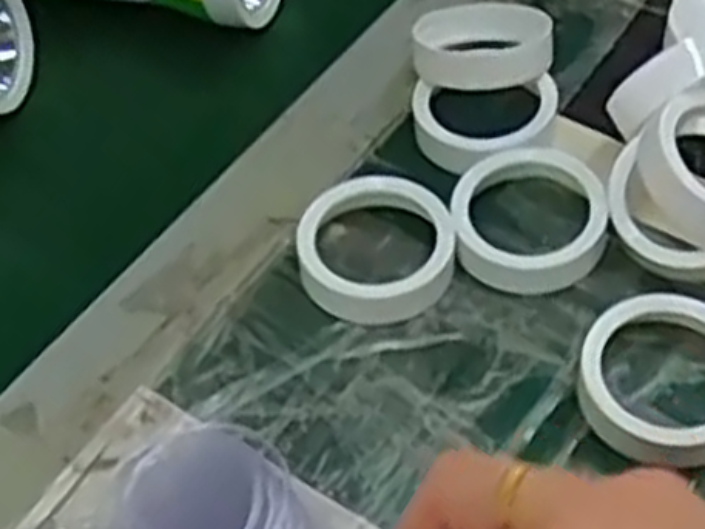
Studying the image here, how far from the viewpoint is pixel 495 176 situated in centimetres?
40.5

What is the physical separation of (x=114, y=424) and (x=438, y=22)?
0.630ft

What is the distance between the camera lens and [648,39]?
0.451 metres

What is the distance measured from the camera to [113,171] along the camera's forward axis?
1.664 ft

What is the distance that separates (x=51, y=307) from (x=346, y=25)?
0.633 ft

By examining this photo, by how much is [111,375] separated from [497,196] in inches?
5.86

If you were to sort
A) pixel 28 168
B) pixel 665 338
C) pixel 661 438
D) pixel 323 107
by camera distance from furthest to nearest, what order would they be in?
pixel 28 168 → pixel 323 107 → pixel 665 338 → pixel 661 438

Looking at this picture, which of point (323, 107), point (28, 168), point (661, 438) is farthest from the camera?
point (28, 168)

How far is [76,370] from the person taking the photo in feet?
1.248

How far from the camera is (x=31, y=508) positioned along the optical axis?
0.354 meters

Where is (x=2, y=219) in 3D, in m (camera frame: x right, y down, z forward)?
(-0.151, -0.019, 0.497)

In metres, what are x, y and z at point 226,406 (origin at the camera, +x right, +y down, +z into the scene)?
(-0.041, 0.046, 0.370)

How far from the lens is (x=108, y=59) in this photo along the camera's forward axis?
1.644 ft

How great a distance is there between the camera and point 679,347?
0.372m

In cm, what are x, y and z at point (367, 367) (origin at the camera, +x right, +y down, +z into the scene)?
(0.5, 3.4, 37.4)

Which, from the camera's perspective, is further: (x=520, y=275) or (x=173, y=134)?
(x=173, y=134)

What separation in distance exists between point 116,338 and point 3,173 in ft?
0.455

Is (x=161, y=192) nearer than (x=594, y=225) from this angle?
No

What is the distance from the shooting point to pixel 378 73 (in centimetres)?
44.5

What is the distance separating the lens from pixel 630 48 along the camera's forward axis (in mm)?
450

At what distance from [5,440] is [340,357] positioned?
0.361 ft

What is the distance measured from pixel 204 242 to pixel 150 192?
112 mm
